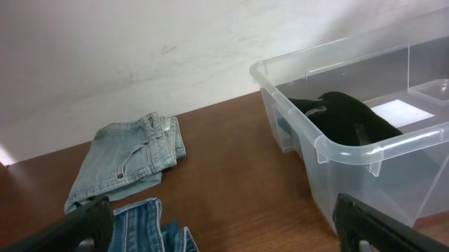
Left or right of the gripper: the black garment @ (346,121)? right
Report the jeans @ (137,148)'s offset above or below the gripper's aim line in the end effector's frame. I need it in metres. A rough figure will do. down by 0.17
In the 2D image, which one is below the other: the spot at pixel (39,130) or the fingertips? The fingertips.
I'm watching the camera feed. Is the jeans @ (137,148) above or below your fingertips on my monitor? Above.
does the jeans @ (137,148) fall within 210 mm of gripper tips Nope.
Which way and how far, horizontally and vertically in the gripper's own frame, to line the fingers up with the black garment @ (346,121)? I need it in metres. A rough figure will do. right by 0.17 and down by 0.06
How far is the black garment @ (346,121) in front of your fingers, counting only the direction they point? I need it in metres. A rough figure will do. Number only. 0.21
